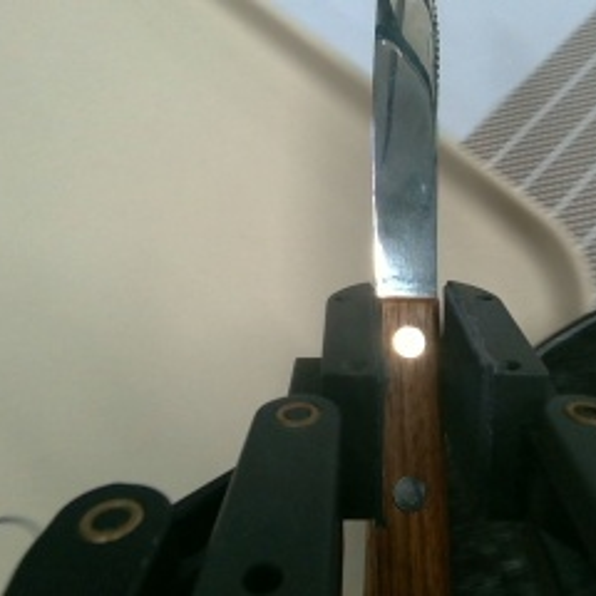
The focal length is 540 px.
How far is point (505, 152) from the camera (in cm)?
17.3
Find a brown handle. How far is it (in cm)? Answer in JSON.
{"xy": [408, 540], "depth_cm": 8.2}
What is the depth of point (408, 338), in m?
0.093
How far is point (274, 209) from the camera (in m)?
0.174
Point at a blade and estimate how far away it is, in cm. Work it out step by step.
Position in the image: (406, 28)
Edge pixels: (373, 149), (435, 149)
Size in pixels = 435 - 373 = 62 px
True size ~ 1.2 cm
Distance from the camera = focal length * true size / size in pixels = 540 * 1.2 / 62 = 10.5 cm
